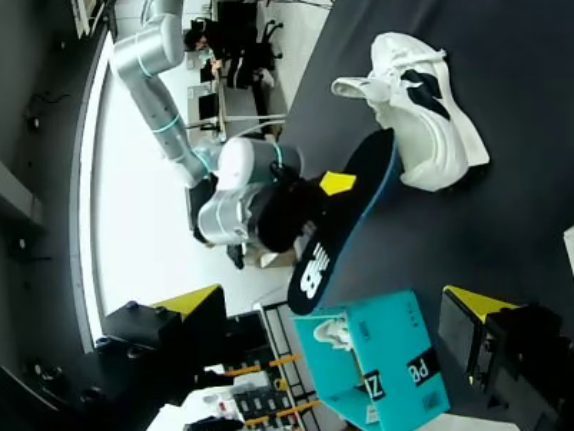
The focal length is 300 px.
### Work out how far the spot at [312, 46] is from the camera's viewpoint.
It's about 2.42 m away.

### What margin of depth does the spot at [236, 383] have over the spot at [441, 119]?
Roughly 2.52 m.

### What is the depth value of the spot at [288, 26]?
Approximately 2.89 m.

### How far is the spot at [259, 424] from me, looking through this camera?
Looks like 2.44 m.

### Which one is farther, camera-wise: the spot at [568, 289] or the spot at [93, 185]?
That's the spot at [93, 185].

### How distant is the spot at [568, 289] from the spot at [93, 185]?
Approximately 4.15 m.

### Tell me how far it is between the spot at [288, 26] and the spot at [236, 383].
My estimate is 3.90 m.

